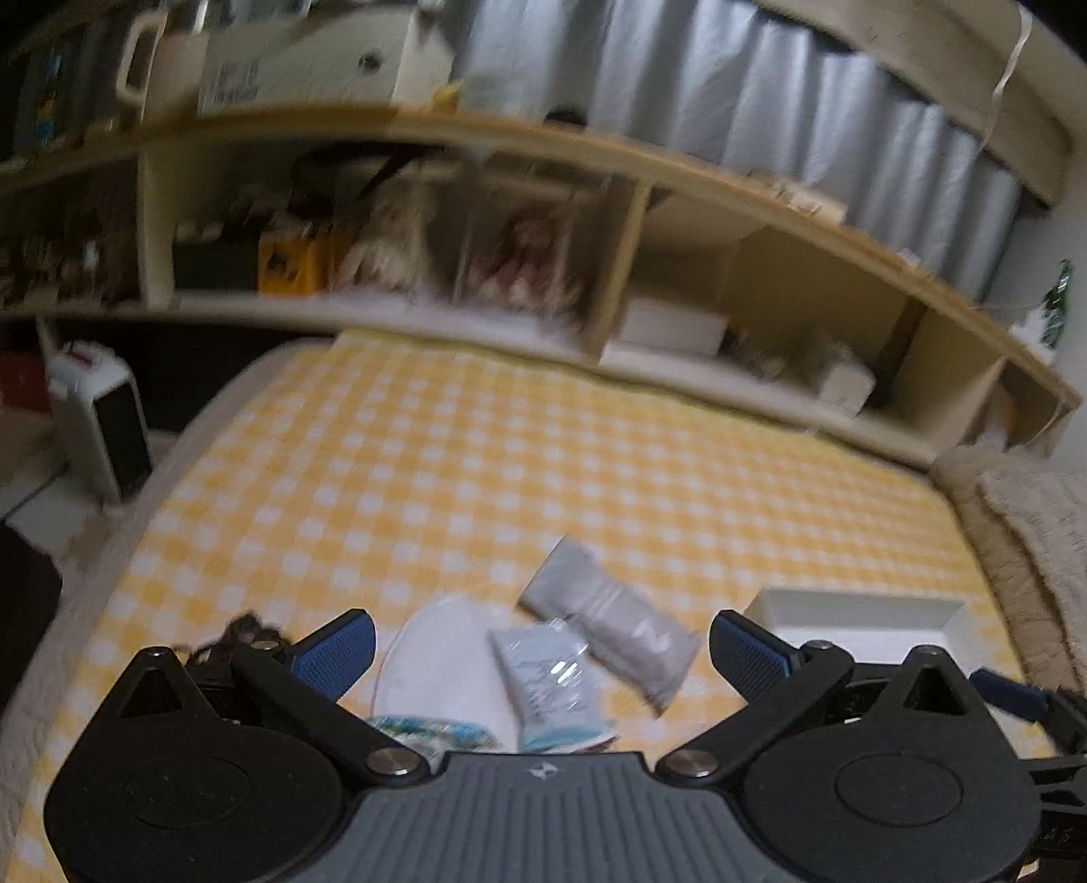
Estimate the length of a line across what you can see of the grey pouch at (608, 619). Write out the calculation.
Real size ≈ 14.0 cm
Opposite edges: (540, 567), (683, 678)
Apparent size = √((683 - 540)² + (678 - 567)²) = 181 px
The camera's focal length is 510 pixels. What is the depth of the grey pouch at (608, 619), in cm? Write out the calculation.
Distance from the camera = focal length · real size / apparent size = 510 · 14.0 / 181 = 39.4 cm
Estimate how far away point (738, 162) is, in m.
0.714
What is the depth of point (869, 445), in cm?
71.8
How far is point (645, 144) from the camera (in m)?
0.703
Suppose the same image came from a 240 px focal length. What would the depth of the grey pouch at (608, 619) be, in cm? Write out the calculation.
Distance from the camera = focal length · real size / apparent size = 240 · 14.0 / 181 = 18.6 cm
